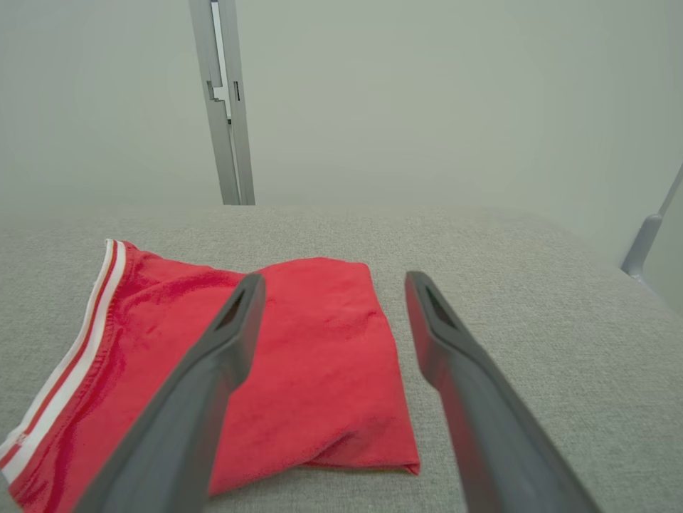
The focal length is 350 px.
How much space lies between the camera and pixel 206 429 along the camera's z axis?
6.6 cm

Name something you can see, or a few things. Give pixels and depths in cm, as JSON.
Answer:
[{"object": "folded garment", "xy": [294, 371], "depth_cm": 21.2}]

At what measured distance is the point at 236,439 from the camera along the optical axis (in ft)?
0.59

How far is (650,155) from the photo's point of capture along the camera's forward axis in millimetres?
801

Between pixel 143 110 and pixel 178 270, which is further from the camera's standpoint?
pixel 143 110

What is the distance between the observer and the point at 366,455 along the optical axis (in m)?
0.19

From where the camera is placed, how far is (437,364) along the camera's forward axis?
83mm

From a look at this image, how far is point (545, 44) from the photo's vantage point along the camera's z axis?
2.223ft

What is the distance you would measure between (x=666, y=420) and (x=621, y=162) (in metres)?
0.78

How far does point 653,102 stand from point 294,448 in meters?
0.97

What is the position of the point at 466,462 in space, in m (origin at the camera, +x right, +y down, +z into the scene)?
(0.024, 0.039, 0.068)

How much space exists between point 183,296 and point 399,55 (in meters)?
0.63

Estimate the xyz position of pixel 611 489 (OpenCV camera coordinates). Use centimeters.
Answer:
(15.1, 13.1, 19.7)

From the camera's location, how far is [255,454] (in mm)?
176

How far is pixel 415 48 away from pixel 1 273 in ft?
2.37

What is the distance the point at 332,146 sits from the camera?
0.76m

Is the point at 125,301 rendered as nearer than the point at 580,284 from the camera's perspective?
Yes

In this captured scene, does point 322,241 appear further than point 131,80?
No
